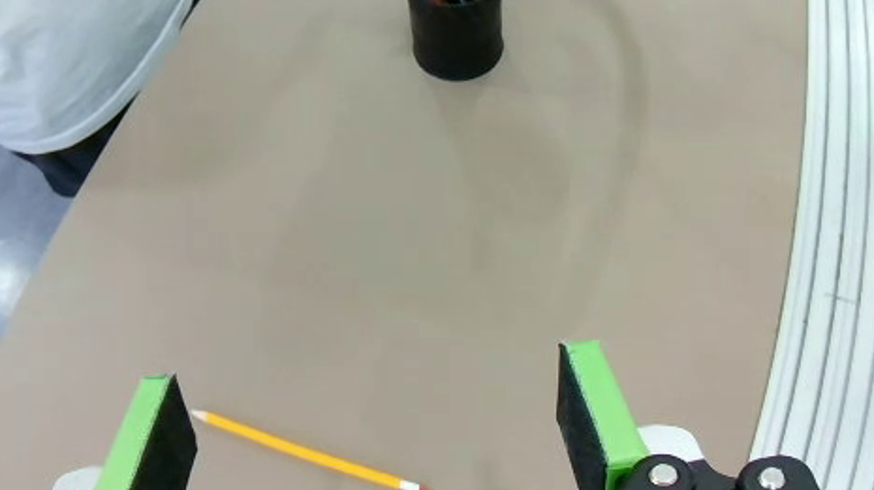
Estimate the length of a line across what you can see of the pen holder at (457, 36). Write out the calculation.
Actual span ~ 7.4 cm
Opposite edges: (408, 5), (500, 7)
Apparent span = sqrt((500 - 408)**2 + (7 - 5)**2) = 92 px
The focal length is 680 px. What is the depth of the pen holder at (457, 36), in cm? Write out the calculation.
Distance = focal length * actual span / apparent span = 680 * 7.4 / 92 = 54.7 cm
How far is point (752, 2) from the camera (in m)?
0.584
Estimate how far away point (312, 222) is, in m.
0.551
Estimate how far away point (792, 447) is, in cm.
51.3
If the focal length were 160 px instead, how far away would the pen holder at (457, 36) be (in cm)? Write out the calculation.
Distance = focal length * actual span / apparent span = 160 * 7.4 / 92 = 12.9 cm
